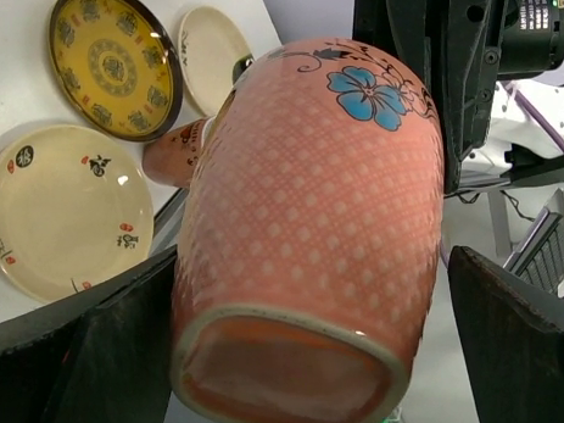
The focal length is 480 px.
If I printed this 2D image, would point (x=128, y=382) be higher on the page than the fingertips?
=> no
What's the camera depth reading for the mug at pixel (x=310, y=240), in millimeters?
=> ~97 millimetres
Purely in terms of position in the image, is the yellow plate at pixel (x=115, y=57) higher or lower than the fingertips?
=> higher
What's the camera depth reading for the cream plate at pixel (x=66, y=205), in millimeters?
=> ~397 millimetres
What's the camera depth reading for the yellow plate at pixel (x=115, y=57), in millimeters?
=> ~461 millimetres
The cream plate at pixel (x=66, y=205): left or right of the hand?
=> left
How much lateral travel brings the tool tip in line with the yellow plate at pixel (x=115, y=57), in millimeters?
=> left 219 millimetres
